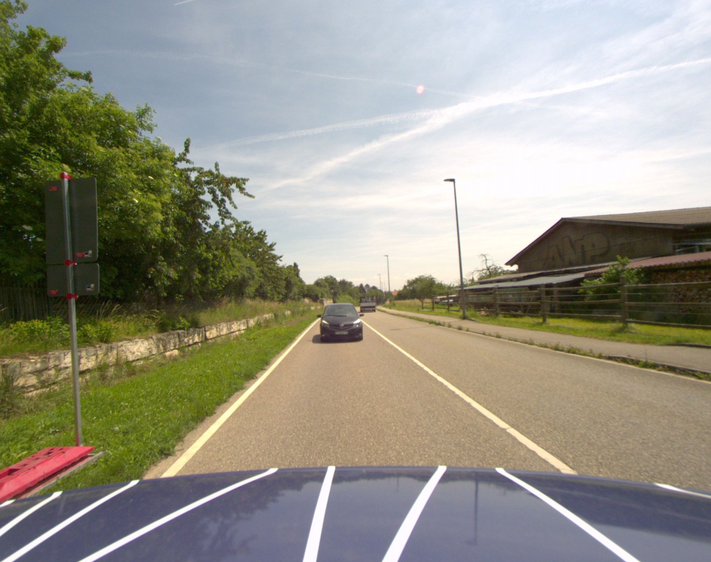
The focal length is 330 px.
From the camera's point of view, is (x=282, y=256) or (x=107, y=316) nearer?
(x=107, y=316)

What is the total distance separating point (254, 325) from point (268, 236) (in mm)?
15535

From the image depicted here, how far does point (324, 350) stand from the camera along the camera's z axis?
11157 mm

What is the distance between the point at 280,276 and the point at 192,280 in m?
22.5

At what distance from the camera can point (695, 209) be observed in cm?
2524

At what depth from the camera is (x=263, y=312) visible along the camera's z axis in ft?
77.6

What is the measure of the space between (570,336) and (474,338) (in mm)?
3031

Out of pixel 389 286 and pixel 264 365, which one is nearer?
pixel 264 365

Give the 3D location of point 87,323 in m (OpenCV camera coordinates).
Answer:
(-6.85, 1.08, 7.77)

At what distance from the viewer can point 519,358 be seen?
8563 millimetres

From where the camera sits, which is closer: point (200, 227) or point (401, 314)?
point (200, 227)

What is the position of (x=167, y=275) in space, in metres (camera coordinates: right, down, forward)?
(-5.93, -0.16, 9.85)

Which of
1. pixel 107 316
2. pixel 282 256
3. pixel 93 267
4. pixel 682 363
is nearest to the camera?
pixel 682 363

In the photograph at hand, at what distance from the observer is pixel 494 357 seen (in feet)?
29.1

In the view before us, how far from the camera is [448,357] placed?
9050mm

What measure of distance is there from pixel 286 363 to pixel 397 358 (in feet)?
10.2

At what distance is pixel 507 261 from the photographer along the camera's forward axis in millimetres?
34617

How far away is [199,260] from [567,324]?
584 inches

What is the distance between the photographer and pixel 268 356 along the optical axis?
954 centimetres

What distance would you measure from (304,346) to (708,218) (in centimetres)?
2265

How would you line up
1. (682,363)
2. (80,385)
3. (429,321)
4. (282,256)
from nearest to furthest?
(80,385)
(682,363)
(429,321)
(282,256)

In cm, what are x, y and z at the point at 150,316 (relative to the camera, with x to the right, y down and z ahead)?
(-698, 121, 1054)

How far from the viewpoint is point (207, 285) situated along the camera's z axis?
13542 mm
